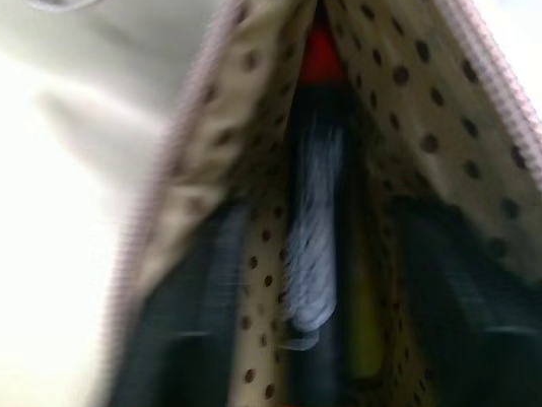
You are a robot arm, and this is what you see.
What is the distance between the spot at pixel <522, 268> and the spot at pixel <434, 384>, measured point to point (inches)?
Approximately 1.1 inches.
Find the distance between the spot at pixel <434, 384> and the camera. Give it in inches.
Approximately 3.1 inches.
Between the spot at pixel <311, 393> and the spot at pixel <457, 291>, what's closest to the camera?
The spot at pixel <457, 291>.
